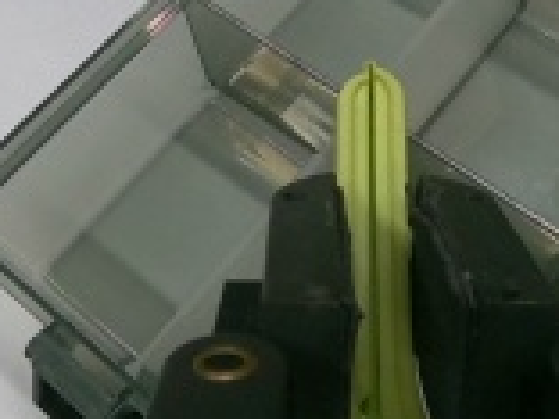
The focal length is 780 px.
Q: What's the depth of the point at 170,270 in this frame?
[A] 0.272 m
[B] 0.177 m
A: B
Q: Check which of the point at 184,413 and the point at 73,302 is farther from the camera.
[A] the point at 73,302
[B] the point at 184,413
A: A
Q: depth of the thin yellow-green strip near 378,173
[A] 0.093 m
[B] 0.063 m
A: A
Q: Who is nearer to the camera, the point at 385,402 or the point at 94,30?
[A] the point at 385,402
[B] the point at 94,30
A: A
Q: depth from camera for the point at 317,281
[A] 0.077 m
[B] 0.037 m
A: A
